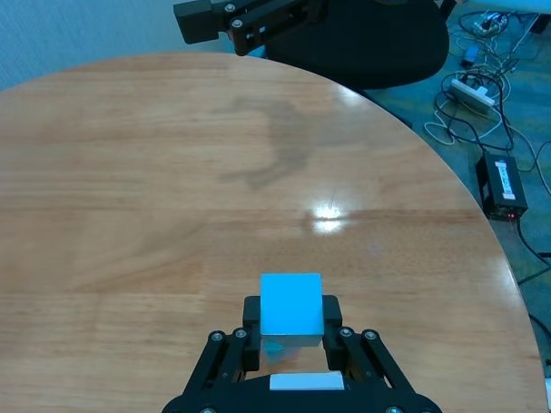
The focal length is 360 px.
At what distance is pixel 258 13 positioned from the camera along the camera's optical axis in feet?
0.55

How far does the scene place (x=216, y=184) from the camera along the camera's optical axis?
32.4 centimetres

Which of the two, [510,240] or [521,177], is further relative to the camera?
[521,177]

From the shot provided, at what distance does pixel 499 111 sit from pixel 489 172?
0.43 metres

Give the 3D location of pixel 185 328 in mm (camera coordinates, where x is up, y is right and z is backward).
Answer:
(-87, -64, -251)

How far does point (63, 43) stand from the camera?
531mm

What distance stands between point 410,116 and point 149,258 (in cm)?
145.4

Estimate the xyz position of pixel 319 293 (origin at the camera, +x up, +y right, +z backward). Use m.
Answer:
(-0.042, 0.021, -0.169)

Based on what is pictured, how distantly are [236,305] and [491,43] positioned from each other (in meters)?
2.13

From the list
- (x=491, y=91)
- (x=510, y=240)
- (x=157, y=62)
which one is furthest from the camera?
(x=491, y=91)

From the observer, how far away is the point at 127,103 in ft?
1.26

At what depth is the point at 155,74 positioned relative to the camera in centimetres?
41.2

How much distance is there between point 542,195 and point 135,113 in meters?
1.43

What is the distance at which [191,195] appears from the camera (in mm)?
316

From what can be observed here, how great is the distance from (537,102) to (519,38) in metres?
0.48

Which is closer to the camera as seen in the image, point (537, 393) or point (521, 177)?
point (537, 393)

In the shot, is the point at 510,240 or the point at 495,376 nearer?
the point at 495,376

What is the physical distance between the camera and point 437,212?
307mm

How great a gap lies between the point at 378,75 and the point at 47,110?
0.79 meters

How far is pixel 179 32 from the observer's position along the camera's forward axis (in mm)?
867

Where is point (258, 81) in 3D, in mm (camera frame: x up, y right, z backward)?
(142, -20, -405)

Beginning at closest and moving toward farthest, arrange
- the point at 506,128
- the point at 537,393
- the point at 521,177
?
the point at 537,393 → the point at 521,177 → the point at 506,128

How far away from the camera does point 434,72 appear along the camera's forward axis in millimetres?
980
